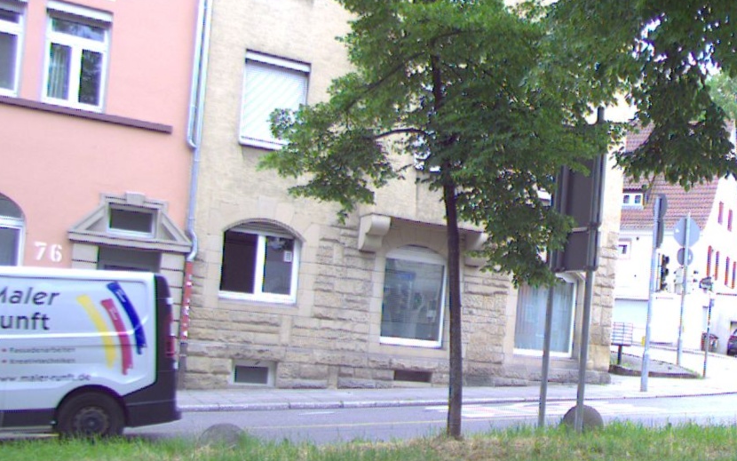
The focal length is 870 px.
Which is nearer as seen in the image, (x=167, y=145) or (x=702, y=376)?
(x=167, y=145)

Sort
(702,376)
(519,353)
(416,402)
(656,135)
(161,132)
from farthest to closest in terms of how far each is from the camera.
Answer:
1. (702,376)
2. (519,353)
3. (161,132)
4. (416,402)
5. (656,135)

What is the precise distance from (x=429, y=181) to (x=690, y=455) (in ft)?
11.8

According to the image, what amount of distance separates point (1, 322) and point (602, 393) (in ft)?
37.3

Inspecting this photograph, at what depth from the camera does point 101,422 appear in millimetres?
9903

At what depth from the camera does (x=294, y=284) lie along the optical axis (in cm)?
1843

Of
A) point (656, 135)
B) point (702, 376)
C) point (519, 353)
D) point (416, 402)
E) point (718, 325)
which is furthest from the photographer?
point (718, 325)

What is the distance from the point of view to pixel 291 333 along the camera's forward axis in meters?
18.2

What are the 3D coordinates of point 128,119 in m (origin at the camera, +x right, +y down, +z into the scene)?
(-4.32, -1.91, 17.53)

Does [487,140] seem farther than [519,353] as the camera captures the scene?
No

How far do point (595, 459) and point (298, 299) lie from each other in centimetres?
1203

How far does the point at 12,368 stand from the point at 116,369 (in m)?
0.97

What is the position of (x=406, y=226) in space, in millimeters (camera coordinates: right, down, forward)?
(866, -87, 19287)

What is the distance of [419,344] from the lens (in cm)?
1917

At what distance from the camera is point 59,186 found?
1705 centimetres

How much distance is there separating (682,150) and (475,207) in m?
3.72

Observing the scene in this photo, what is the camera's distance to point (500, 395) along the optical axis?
16982 millimetres

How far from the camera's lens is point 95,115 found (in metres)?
17.4

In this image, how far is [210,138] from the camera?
1800 centimetres

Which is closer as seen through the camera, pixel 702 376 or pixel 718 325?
pixel 702 376

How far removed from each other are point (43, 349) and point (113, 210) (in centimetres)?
815

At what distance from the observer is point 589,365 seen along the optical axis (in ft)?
67.6

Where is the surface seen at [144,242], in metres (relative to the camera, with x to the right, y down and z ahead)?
(-4.11, 0.28, 17.47)
